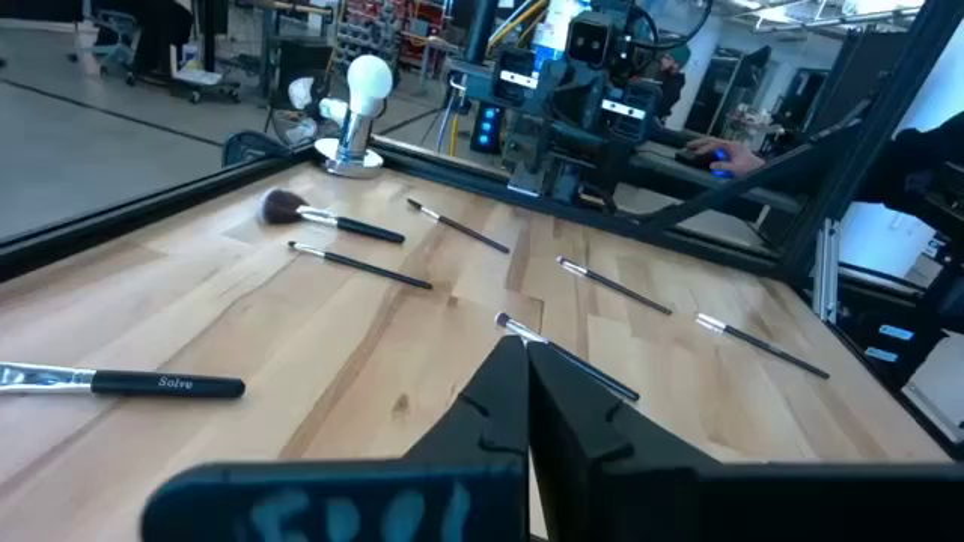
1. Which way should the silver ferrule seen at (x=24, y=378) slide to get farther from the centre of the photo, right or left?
left
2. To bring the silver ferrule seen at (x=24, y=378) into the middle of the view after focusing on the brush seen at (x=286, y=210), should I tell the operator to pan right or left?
left
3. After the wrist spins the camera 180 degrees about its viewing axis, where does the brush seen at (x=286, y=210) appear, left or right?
right
